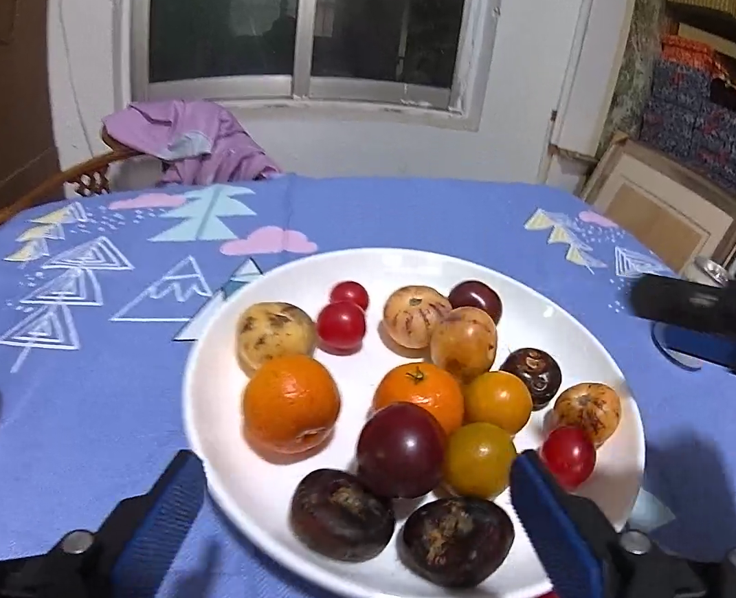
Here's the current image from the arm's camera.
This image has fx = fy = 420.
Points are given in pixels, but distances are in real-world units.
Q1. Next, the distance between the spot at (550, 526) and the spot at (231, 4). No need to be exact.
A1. 148 cm

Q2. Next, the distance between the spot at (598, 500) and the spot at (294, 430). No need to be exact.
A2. 15 cm

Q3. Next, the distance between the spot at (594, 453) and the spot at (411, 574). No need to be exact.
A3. 11 cm

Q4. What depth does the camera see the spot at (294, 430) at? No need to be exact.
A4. 17 cm

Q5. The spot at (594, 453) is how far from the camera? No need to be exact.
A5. 18 cm

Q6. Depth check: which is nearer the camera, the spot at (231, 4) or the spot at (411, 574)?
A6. the spot at (411, 574)

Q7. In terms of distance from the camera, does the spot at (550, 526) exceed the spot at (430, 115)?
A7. no

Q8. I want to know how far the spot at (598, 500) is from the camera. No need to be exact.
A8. 17 cm

